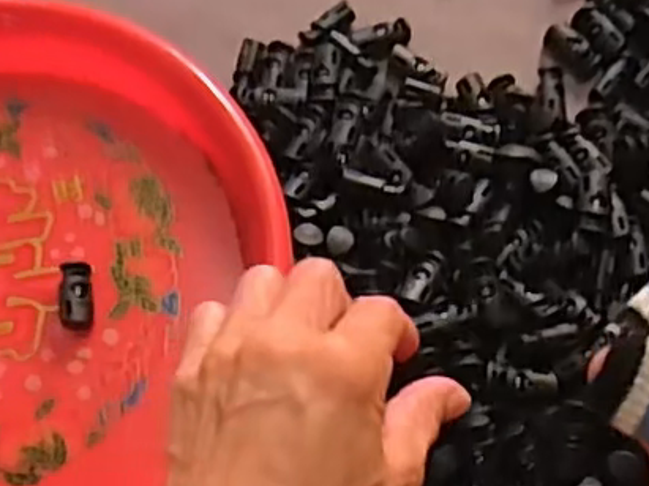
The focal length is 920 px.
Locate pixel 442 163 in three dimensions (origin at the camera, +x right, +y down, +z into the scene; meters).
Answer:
(0.049, -0.032, 0.381)

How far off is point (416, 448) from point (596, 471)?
78 millimetres

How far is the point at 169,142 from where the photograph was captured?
16.10 inches

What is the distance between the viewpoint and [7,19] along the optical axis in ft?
1.30

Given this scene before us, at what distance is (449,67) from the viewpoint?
0.41 m

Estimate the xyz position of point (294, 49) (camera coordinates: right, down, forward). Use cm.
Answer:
(-1.3, -8.6, 42.2)

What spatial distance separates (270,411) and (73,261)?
0.542ft

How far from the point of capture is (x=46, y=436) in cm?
36.3

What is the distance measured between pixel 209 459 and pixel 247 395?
2.2 cm

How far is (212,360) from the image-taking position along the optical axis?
0.918 feet

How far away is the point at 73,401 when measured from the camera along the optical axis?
1.207ft

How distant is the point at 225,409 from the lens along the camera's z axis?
10.51 inches

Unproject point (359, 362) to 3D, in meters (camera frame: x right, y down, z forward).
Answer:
(0.010, 0.035, 0.264)

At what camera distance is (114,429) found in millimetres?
362

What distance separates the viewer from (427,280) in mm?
350
